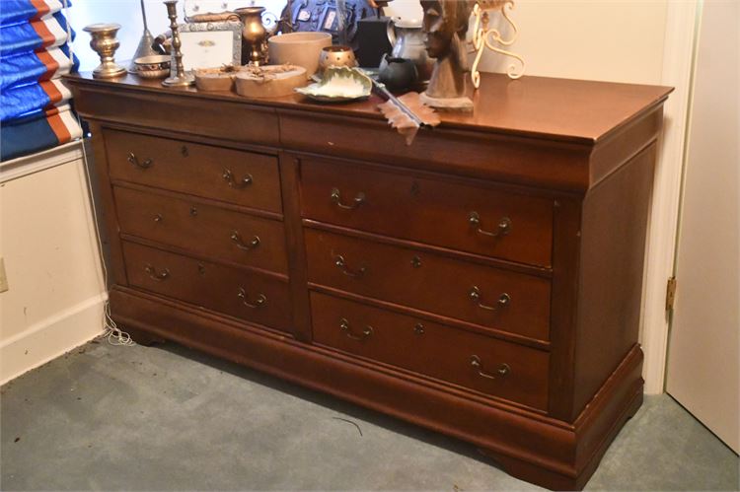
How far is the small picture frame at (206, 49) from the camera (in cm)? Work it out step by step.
Edge pixels: (180, 46), (242, 46)
Actual size ≈ 18.0 cm
Size in the image = 242 − 180 = 62 px
Focal length ≈ 800 px
Distance from the camera = focal length × actual size / size in the image = 800 × 18.0 / 62 = 232.3 cm
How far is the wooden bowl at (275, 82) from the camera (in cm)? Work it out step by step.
Edge pixels: (233, 82), (307, 82)
Actual size ≈ 19.2 cm
Size in the image = 307 − 233 = 74 px
Distance from the camera = focal length × actual size / size in the image = 800 × 19.2 / 74 = 207.6 cm
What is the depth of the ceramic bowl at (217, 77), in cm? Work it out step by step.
Edge pixels: (194, 79), (234, 79)
Actual size ≈ 10.9 cm
Size in the image = 234 − 194 = 40 px
Distance from the camera = focal length × actual size / size in the image = 800 × 10.9 / 40 = 218.0 cm
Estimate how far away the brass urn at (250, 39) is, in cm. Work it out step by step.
Edge pixels: (249, 6), (256, 66)
Actual size ≈ 17.5 cm
Size in the image = √((256 − 249)² + (66 − 6)²) = 60 px
Distance from the camera = focal length × actual size / size in the image = 800 × 17.5 / 60 = 233.3 cm
